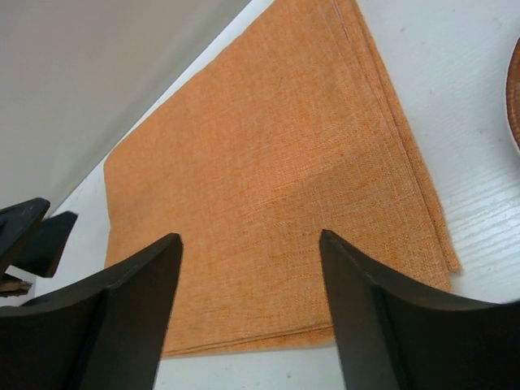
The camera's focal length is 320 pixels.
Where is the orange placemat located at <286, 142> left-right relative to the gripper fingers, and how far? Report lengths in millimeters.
Right 31 millimeters.
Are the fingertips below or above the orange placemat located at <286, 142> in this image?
Below.
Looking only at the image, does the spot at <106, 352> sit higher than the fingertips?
No.
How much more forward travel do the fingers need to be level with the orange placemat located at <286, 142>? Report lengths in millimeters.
About 165 millimeters.
